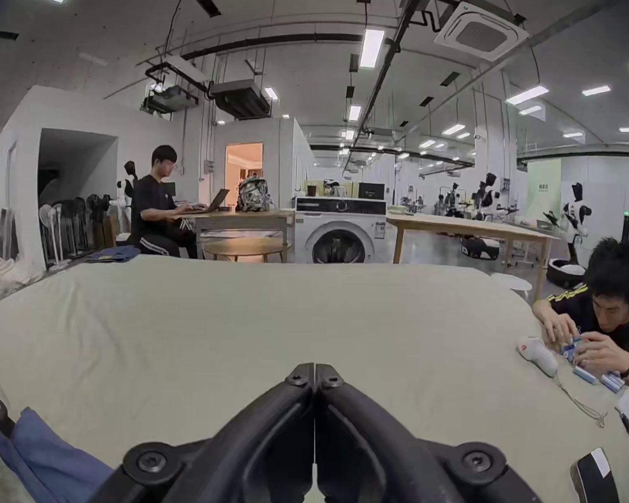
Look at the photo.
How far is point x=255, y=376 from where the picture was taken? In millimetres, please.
That's 355 mm.
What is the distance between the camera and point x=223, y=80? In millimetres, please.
5176 mm, roughly.
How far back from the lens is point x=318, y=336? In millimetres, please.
Roughly 488 mm from the viewpoint.
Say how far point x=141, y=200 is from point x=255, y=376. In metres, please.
Just about 1.774 m.
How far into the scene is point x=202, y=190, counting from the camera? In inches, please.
Approximately 227.7 in.
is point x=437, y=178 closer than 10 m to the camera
Yes
